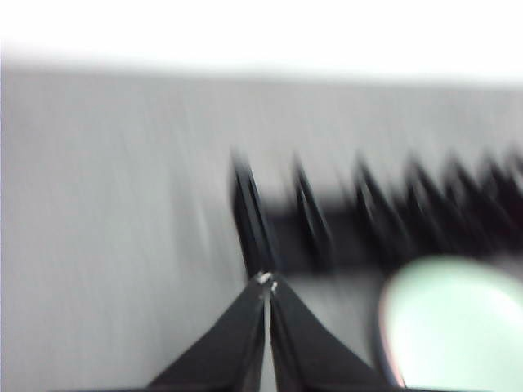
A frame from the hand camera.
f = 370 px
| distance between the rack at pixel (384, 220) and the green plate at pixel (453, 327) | 0.131 meters |
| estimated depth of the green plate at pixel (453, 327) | 0.386 meters |
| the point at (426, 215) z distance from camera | 0.478 meters |
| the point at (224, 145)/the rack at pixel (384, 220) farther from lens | the point at (224, 145) |
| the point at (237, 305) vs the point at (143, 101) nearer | the point at (237, 305) |
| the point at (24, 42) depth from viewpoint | 0.667 meters |
